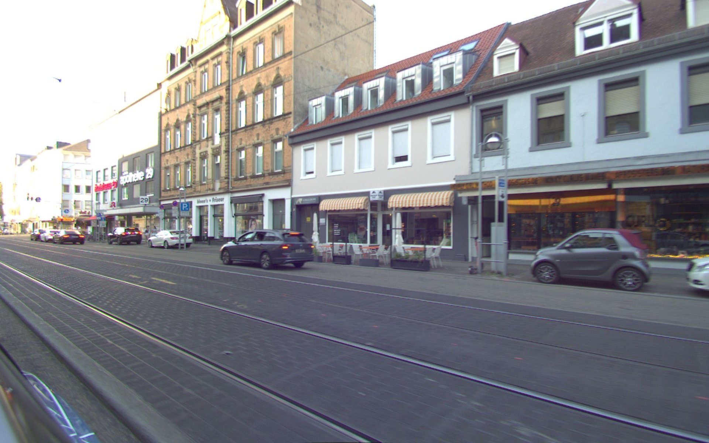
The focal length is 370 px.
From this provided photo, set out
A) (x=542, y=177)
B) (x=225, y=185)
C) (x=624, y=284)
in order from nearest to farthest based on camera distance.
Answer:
(x=624, y=284), (x=542, y=177), (x=225, y=185)

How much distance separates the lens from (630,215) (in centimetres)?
1345

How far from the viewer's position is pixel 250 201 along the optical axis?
90.1 feet

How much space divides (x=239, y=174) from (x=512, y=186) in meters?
21.5

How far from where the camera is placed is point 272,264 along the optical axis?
13032 millimetres

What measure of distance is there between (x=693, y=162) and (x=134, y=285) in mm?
15448

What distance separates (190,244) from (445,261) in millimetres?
20044

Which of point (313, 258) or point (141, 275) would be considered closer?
point (141, 275)

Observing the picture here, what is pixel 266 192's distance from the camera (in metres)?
26.3

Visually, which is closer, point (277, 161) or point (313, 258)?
point (313, 258)

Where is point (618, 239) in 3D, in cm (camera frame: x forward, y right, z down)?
(950, 694, 48)

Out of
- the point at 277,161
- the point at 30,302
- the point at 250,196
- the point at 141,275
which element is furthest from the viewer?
the point at 250,196

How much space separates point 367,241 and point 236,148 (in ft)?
48.2

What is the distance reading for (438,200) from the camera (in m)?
16.8

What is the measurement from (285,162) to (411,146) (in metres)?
9.93

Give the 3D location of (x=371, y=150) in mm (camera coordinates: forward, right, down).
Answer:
(20343, 1238, -3731)

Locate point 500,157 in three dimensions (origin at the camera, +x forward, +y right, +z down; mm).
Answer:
(15492, 6394, -2588)

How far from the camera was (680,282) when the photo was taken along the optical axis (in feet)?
34.2

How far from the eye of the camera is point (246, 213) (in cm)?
3315

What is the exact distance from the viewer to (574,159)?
13.7m

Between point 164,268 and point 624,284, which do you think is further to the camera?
point 164,268

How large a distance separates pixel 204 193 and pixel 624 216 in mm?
29168

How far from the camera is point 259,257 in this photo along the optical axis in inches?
538
